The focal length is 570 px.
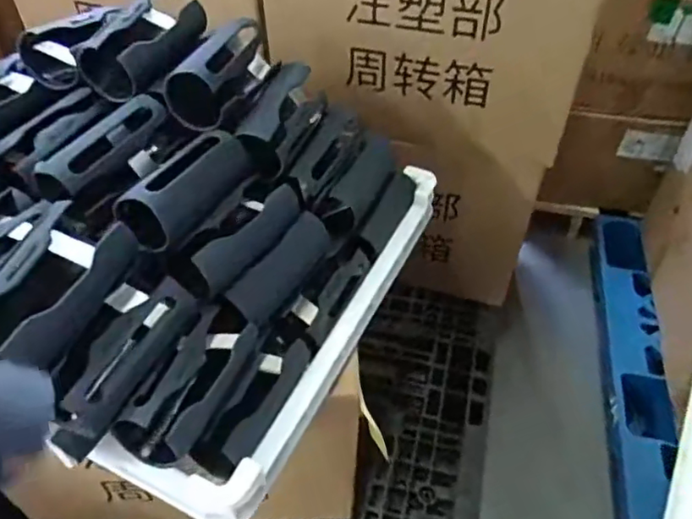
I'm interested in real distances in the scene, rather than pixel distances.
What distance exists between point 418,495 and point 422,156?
2.056 feet

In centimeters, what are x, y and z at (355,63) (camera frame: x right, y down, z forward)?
(1.7, -34.2, 100.4)

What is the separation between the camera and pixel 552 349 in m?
1.436

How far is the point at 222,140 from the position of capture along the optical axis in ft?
2.164

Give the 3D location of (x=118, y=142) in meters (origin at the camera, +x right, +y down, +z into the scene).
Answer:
(-0.254, -0.131, 0.643)

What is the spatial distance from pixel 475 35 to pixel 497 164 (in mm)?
248

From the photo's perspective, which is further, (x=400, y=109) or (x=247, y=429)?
(x=400, y=109)

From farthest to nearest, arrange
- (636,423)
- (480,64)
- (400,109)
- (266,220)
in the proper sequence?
(636,423) → (400,109) → (480,64) → (266,220)

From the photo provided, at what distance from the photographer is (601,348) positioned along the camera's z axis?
4.442ft

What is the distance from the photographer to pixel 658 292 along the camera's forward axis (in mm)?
1320

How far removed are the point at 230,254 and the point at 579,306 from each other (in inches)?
41.55

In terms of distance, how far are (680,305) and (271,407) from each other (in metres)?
0.989

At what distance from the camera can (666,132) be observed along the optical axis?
132.7cm

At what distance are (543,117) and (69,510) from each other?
3.403 feet

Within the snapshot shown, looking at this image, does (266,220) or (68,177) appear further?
(266,220)

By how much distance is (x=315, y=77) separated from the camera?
1.042 meters

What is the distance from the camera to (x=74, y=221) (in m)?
0.631

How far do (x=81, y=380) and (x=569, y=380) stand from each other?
46.77 inches

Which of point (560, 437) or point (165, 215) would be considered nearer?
point (165, 215)

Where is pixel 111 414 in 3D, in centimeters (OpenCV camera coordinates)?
(-21.5, 14.2, 52.6)

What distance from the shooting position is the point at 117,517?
958 mm

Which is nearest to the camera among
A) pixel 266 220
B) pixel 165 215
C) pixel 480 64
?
pixel 165 215

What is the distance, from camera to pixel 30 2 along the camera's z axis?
111.9 centimetres
